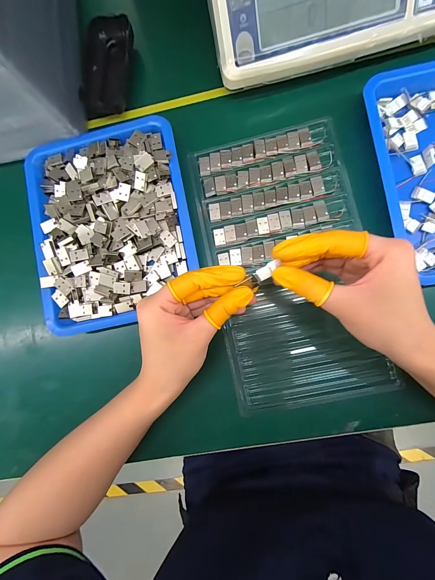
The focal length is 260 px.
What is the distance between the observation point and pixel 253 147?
28.3cm

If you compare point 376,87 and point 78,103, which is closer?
point 376,87

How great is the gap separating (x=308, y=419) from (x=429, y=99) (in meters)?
0.357

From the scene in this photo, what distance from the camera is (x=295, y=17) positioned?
0.249 m

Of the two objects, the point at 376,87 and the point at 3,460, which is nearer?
the point at 376,87

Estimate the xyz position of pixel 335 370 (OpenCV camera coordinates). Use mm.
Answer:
(125, 85, 272)

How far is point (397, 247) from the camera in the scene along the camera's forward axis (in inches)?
6.75

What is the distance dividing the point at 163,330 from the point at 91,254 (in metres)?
0.141

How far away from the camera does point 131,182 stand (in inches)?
10.97

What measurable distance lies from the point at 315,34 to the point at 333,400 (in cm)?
36.8

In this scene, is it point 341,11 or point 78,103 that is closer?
point 341,11

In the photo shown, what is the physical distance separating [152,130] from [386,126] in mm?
249

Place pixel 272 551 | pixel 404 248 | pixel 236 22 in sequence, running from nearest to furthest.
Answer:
pixel 404 248
pixel 272 551
pixel 236 22

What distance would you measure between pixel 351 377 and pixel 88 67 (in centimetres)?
45.6

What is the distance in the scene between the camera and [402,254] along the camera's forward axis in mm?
171

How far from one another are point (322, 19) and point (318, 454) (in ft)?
1.717

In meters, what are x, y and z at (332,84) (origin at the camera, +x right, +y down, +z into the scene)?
(0.130, -0.233, 0.291)

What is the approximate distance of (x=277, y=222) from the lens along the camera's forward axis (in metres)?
0.275

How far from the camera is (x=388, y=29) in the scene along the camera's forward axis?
0.251m

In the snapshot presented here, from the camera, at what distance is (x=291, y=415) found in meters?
0.266

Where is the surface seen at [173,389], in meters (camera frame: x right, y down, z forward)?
(-0.036, 0.081, 0.211)

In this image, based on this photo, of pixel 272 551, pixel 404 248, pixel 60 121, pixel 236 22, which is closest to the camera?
pixel 404 248

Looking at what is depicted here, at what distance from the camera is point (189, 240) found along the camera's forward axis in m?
0.268
